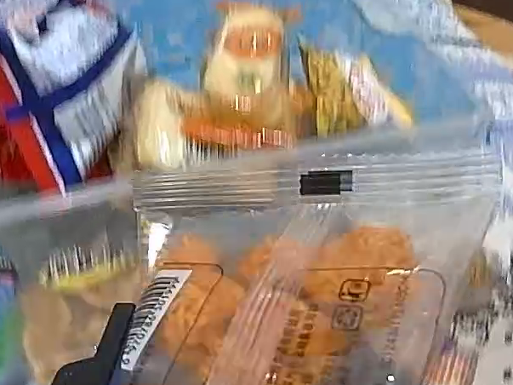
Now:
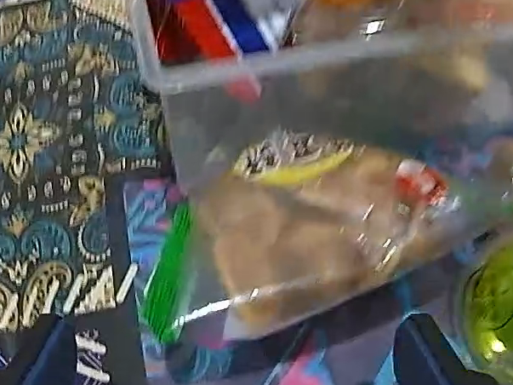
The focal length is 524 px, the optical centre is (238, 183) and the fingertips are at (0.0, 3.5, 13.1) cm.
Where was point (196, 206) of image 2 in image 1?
[15, 304]
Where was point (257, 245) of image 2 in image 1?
[53, 335]
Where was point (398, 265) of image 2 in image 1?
[144, 356]
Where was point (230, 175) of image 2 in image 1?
[38, 283]
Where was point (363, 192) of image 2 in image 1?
[129, 298]
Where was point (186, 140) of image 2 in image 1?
[16, 253]
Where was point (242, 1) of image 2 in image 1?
[60, 130]
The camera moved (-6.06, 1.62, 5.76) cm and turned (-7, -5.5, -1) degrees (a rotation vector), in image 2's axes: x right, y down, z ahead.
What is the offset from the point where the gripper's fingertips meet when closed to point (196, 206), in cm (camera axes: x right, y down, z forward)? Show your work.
Same point in image 1: (15, 304)
Lens distortion: too large to triangulate
Depth by eye ≈ 15.2 cm
Right of the camera = (x − centre x) × depth ÷ focal length = (196 − 238) × 15.2 ÷ 524 = -1.2 cm
Down from the camera = (y − centre y) × depth ÷ focal length = (206 − 183) × 15.2 ÷ 524 = 0.7 cm
From the fingertips = (right, down, depth) − fingertips = (-1.2, 0.7, 15.2) − (0.0, 3.5, 13.1) = (-1.2, -2.8, 2.1) cm
Between the fingers? no
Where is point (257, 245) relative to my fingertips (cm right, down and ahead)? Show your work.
Same point in image 1: (53, 335)
Lens distortion: too large to triangulate
Depth by eye ≈ 14.0 cm
Right of the camera = (x − centre x) × depth ÷ focal length = (257 − 238) × 14.0 ÷ 524 = 0.5 cm
Down from the camera = (y − centre y) × depth ÷ focal length = (245 − 183) × 14.0 ÷ 524 = 1.7 cm
From the fingertips = (right, down, depth) − fingertips = (0.5, 1.7, 14.0) − (0.0, 3.5, 13.1) = (0.5, -1.8, 0.9) cm
Between the fingers? maybe
